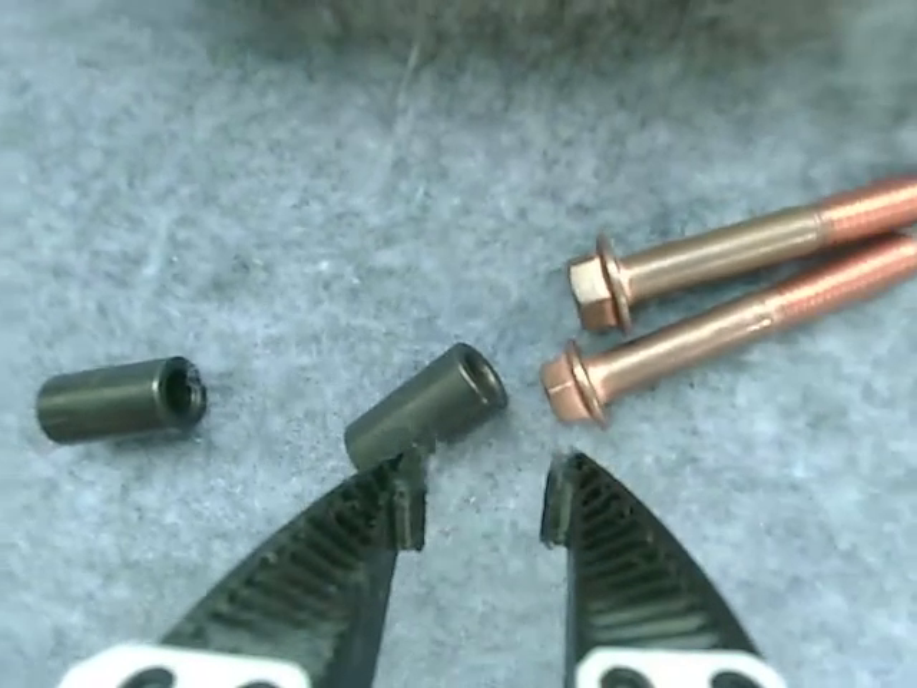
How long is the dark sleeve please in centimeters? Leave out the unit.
3.9
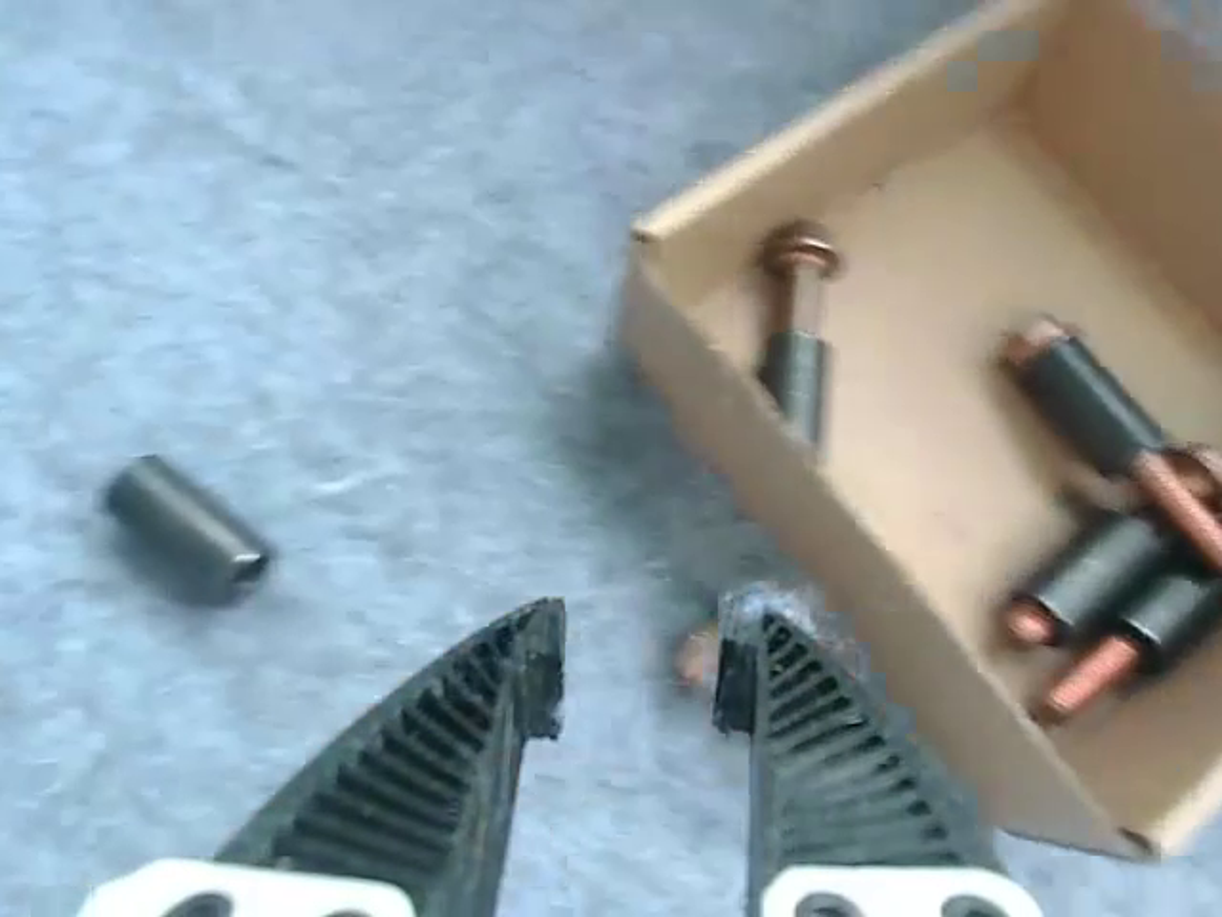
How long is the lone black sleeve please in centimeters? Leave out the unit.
3.7
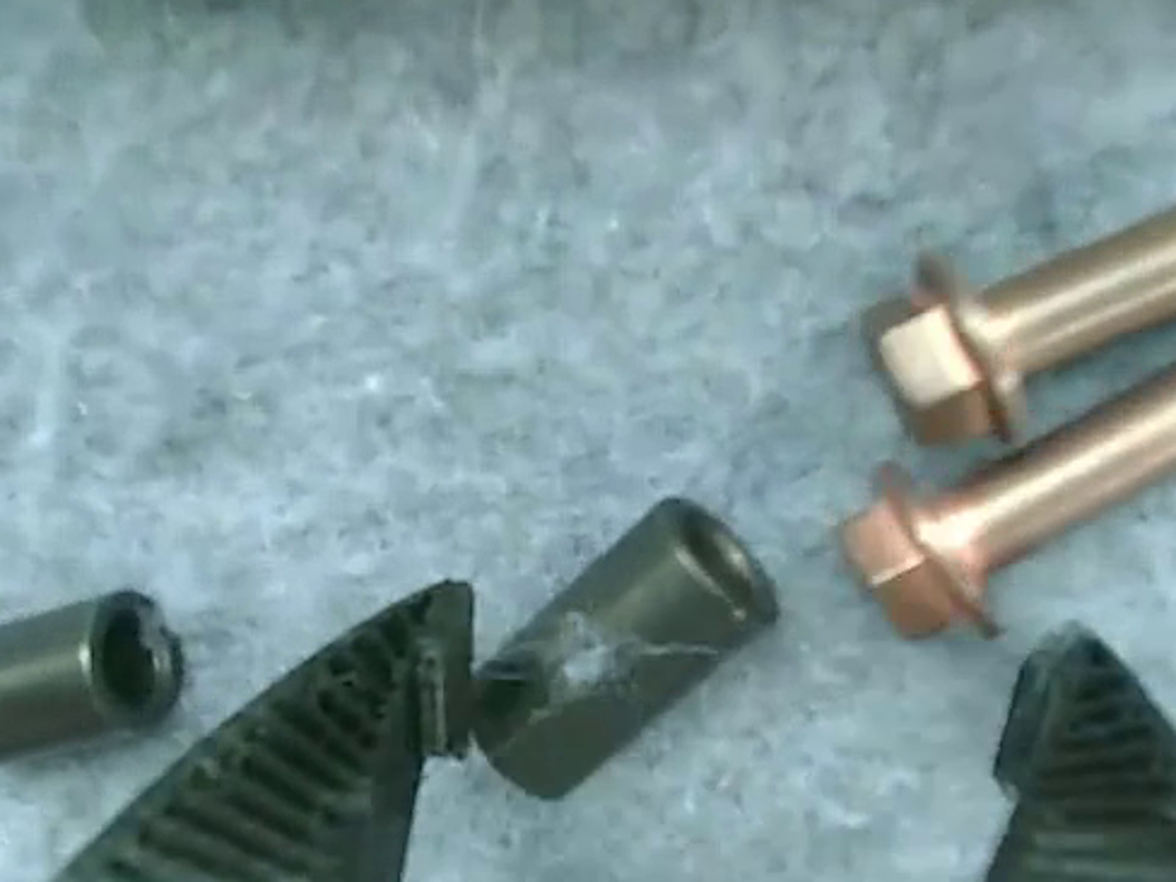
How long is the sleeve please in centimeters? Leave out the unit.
3.7
